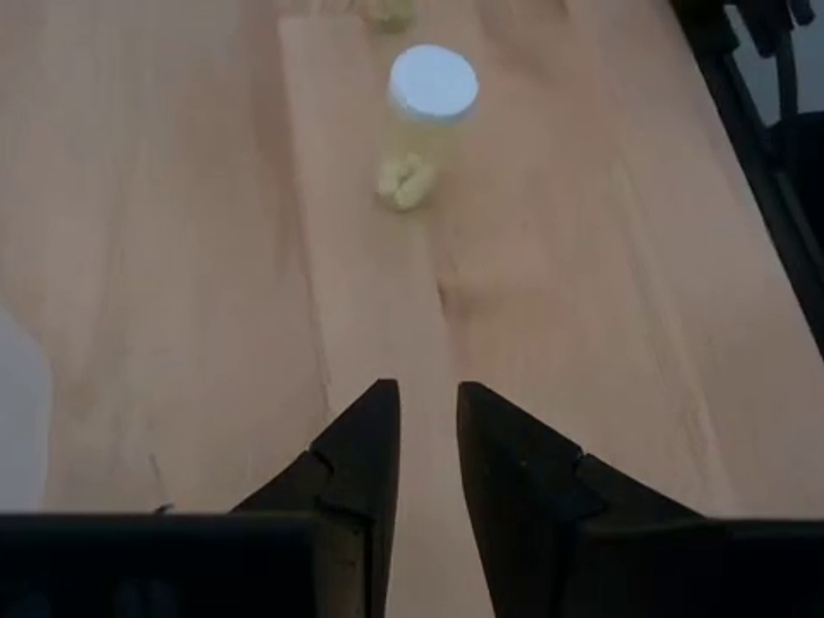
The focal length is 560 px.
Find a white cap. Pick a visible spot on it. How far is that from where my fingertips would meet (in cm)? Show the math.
Where the fingertips would meet: at (434, 413), depth ≈ 11.0 cm
White cap: at (435, 83), depth ≈ 16.2 cm
Ahead = object depth - fingertip depth = 16.2 - 11.0 = 5.2 cm
Right of the fingertips ≈ 0.5 cm
Down from the fingertips ≈ -8.7 cm
Straight-line distance = √(ahead² + right² + down²) = √(5.2² + 0.5² + (-8.7)²) = 10.1 cm
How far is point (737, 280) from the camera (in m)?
0.226
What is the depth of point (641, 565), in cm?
4.5
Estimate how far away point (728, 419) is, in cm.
20.6
